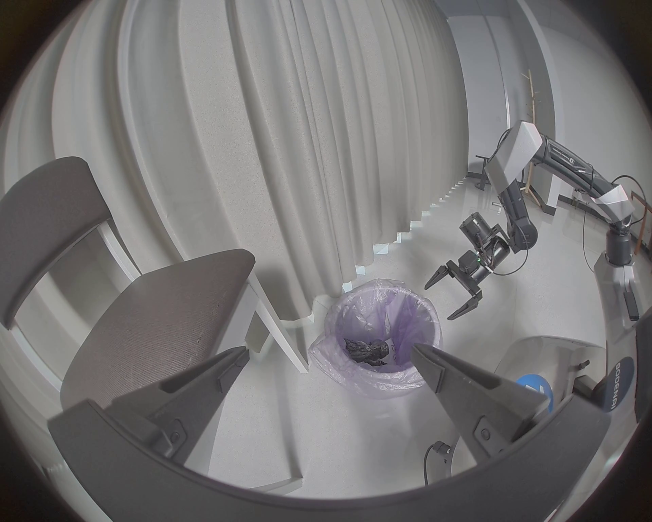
With point (251, 110) set to zero depth, point (444, 169) sits at 91 cm.
The picture puts point (356, 221) at a depth of 73 cm.
From the viewpoint of this photo, point (425, 251) is 90 cm away.
The camera sees point (436, 197) at a depth of 129 cm.
